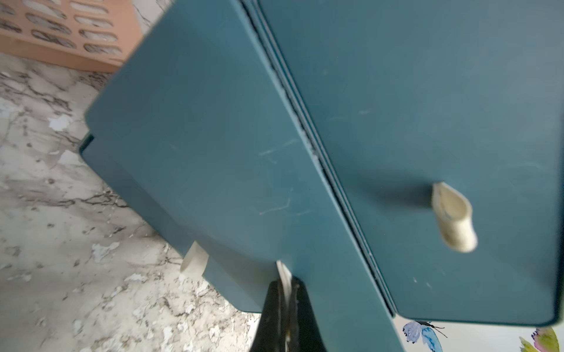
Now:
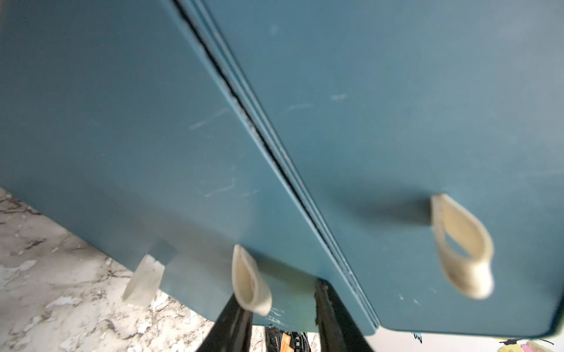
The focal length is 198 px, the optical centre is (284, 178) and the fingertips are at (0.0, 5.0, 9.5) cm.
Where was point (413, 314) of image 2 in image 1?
[426, 298]
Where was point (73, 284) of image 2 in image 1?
[142, 264]
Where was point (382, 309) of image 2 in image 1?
[398, 293]
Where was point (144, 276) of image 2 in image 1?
[196, 254]
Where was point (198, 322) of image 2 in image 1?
[230, 311]
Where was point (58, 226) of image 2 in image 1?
[135, 217]
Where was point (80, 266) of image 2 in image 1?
[147, 251]
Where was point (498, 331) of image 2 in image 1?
[508, 319]
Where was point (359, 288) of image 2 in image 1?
[378, 270]
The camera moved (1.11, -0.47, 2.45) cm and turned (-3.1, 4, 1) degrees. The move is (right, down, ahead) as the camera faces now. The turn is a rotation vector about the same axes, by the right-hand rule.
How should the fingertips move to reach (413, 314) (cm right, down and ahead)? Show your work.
Match in image 1: (426, 298)
Lens distortion: small
Without the rotation = (426, 298) rotated by (3.1, -4, -1) degrees = (404, 277)
Parallax in y = 277 - 314 = -37 px
Pixels from centre = 277 - 178 = 99 px
Depth = (focal length · move down - pixels from centre · move ahead) / parallax = (198 · (-0.47) - 99 · 2.45) / (-37) = (-93.06 - 242.55) / (-37) = -335.61 / (-37) = 9.1 cm
Right of the camera ≈ 6.0 cm
Down from the camera ≈ 5.8 cm
Offset = (right, down, depth) - fingertips = (6.0, 5.8, 9.1) - (0.0, 5.0, 9.5) = (6.0, 0.8, -0.4) cm
Would the fingertips close on that exact spot? no
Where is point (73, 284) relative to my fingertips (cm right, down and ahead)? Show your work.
Match in image 1: (142, 264)
Lens distortion: small
Without the rotation = (142, 264) rotated by (3.1, -4, -1) degrees = (125, 258)
Parallax in x = 125 - 73 = 52 px
Pixels from centre = 125 - 284 = -159 px
Depth = (focal length · move right - pixels from centre · move ahead) / parallax = (198 · 1.11 - (-159) · 2.45) / 52 = (219.78 - (-389.55)) / 52 = 609.33 / 52 = 11.7 cm
Right of the camera ≈ -12.5 cm
Down from the camera ≈ 5.9 cm
Offset = (right, down, depth) - fingertips = (-12.5, 5.9, 11.7) - (0.0, 5.0, 9.5) = (-12.5, 0.9, 2.2) cm
Would the fingertips close on that exact spot? no
